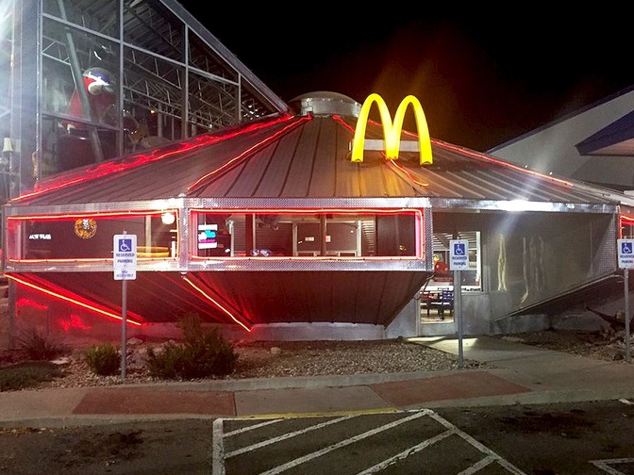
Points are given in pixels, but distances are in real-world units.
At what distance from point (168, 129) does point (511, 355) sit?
21.8 metres

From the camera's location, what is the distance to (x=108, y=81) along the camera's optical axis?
18902 millimetres

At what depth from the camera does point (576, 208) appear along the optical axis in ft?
41.7

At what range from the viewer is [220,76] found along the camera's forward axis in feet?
87.3

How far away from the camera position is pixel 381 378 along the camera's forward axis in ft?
35.7

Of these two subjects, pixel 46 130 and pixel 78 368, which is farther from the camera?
pixel 46 130

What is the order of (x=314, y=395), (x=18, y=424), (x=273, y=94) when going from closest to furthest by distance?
(x=18, y=424), (x=314, y=395), (x=273, y=94)

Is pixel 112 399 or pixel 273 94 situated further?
pixel 273 94

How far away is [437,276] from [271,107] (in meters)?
17.7

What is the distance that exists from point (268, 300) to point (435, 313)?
6.01 m

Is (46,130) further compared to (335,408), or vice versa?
(46,130)

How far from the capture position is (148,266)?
11717 millimetres

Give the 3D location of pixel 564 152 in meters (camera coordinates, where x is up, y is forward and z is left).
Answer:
(2.99, 20.99, -8.67)

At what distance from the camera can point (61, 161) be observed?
57.1 ft

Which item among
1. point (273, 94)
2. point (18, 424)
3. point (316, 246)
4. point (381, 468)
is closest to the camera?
point (381, 468)

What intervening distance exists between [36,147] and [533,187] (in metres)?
12.4

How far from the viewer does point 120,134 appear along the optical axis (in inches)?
712

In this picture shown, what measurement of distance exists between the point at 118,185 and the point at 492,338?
32.8 feet

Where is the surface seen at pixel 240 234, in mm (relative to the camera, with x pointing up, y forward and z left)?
(83, 15248, 1926)

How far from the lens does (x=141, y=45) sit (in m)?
23.8

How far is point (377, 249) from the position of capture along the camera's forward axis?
14.9 metres

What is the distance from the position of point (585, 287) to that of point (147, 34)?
18.0m

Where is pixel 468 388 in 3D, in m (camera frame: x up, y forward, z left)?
(-2.51, 9.96, -2.51)
